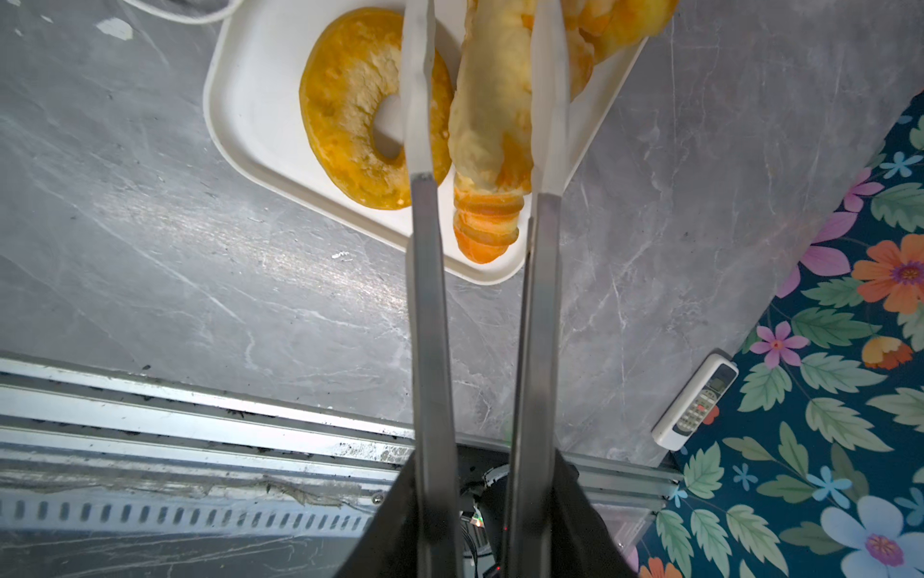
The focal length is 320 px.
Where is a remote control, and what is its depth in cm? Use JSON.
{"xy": [694, 400], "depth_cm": 41.0}
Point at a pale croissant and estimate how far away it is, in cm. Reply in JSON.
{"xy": [492, 125], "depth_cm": 15.6}
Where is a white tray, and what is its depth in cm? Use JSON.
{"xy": [250, 100], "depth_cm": 18.5}
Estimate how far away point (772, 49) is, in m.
0.285
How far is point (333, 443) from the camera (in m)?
0.282
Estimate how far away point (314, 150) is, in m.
0.177
